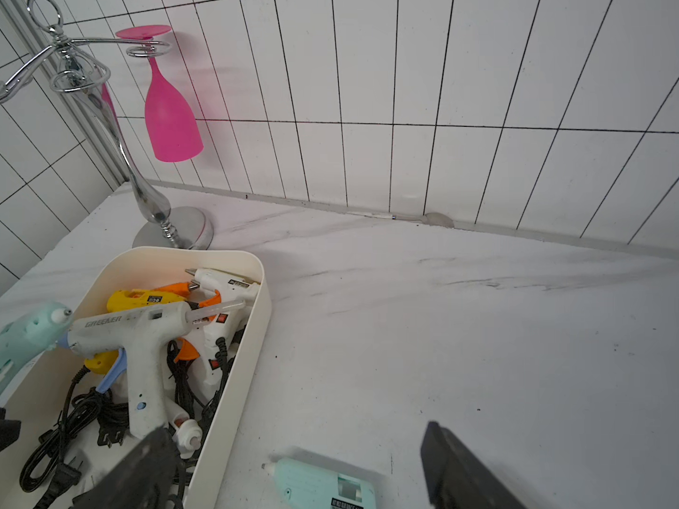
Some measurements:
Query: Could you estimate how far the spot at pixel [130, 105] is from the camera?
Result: The spot at pixel [130, 105] is at a depth of 23.7in.
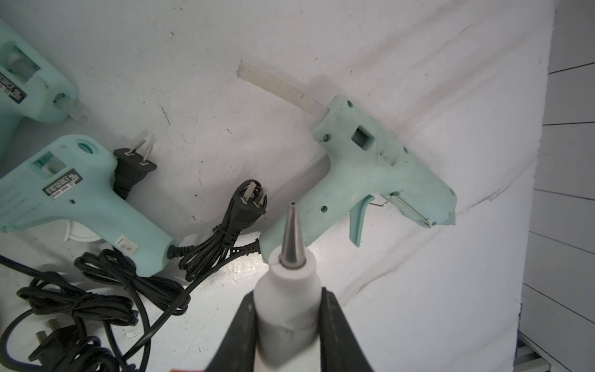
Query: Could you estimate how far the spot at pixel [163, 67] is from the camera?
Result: The spot at pixel [163, 67] is at a depth of 6.4in.
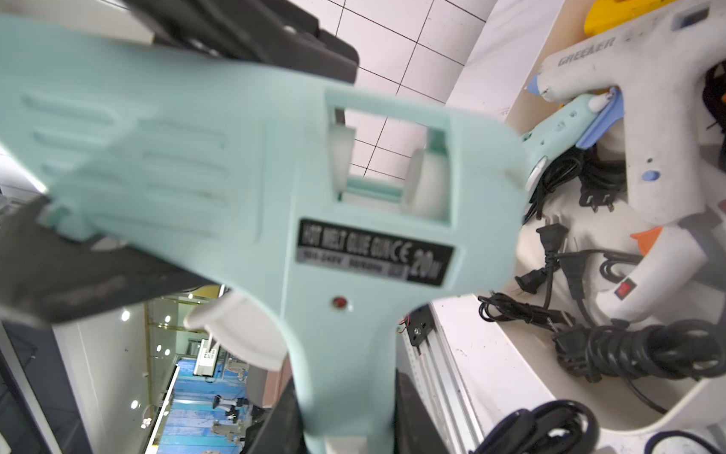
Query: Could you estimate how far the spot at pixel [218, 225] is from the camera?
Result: The spot at pixel [218, 225] is at a depth of 2.2in.
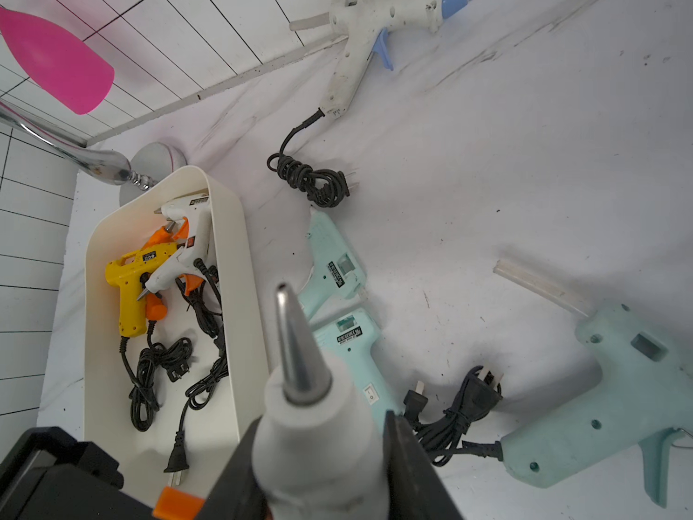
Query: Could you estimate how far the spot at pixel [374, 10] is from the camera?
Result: The spot at pixel [374, 10] is at a depth of 14.3in.
